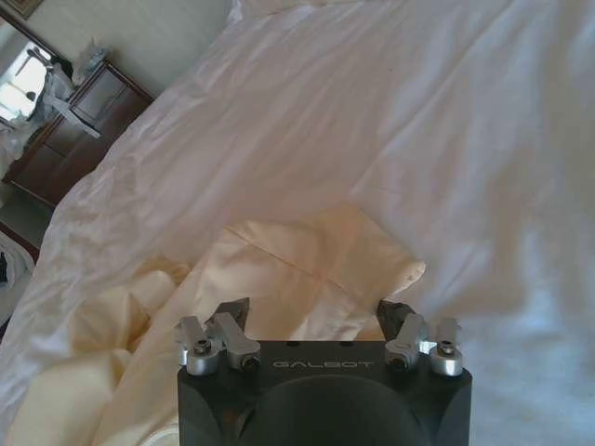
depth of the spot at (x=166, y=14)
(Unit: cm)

299.9

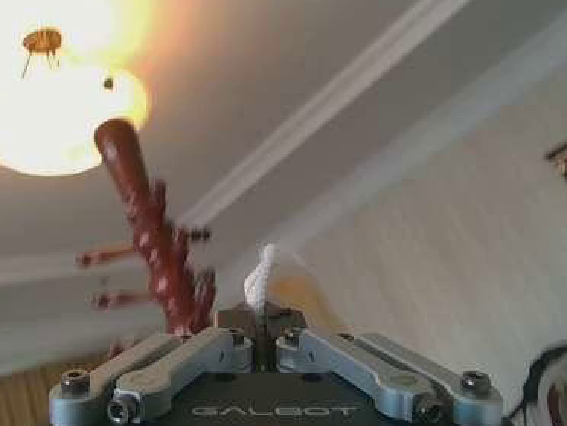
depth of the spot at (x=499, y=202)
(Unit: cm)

380.4

